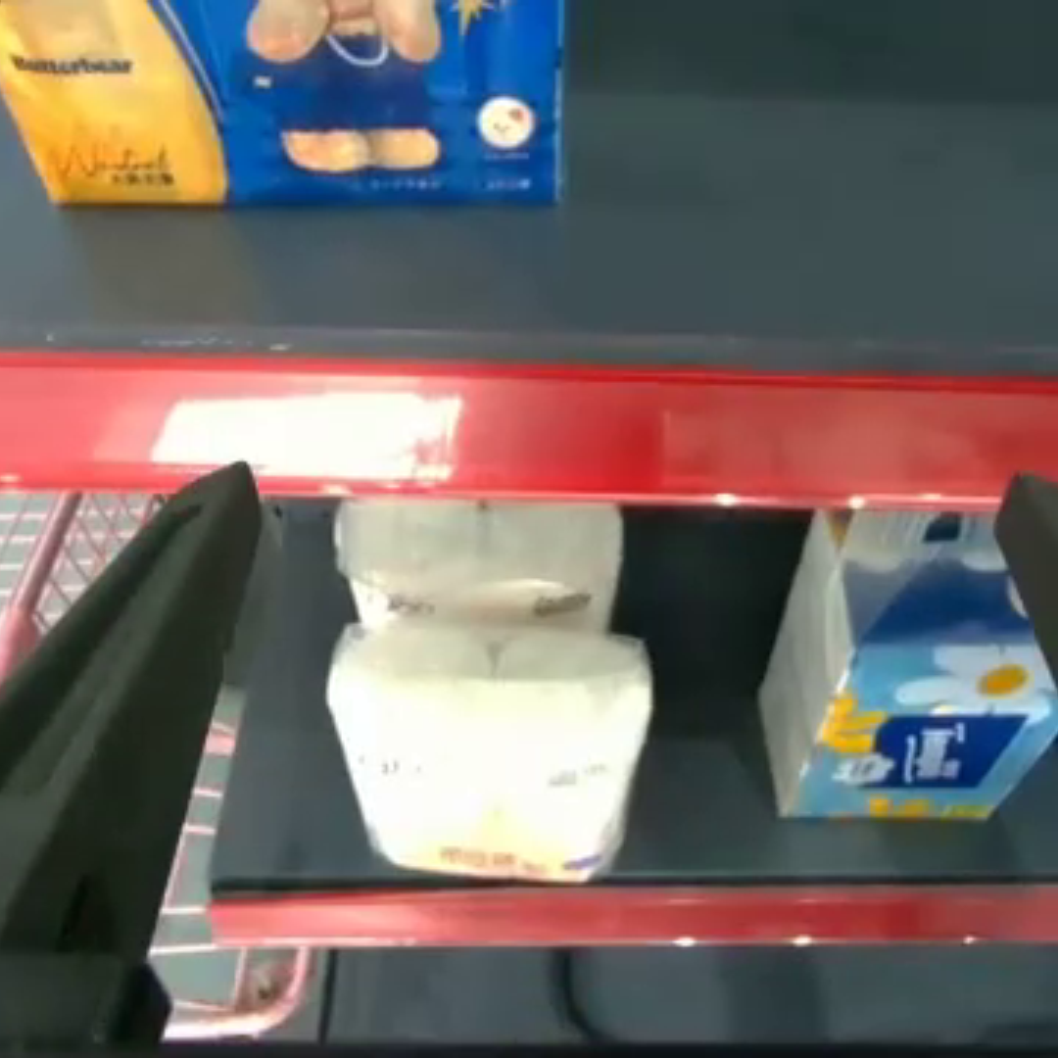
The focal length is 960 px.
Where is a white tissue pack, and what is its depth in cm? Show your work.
Location: (489, 715)
Endpoints: (341, 742), (634, 759)
Apparent size = √((634 - 341)² + (759 - 742)²) = 293 px
Actual size ≈ 16.4 cm
Depth = focal length × actual size / apparent size = 960 × 16.4 / 293 = 53.7 cm
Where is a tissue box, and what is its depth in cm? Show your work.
Location: (189, 101)
Endpoints: (7, 101), (559, 101)
Apparent size = 559 - 7 = 552 px
Actual size ≈ 15.2 cm
Depth = focal length × actual size / apparent size = 960 × 15.2 / 552 = 26.4 cm
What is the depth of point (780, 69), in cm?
36.4
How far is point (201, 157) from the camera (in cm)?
28.0
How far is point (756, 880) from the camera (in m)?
0.610
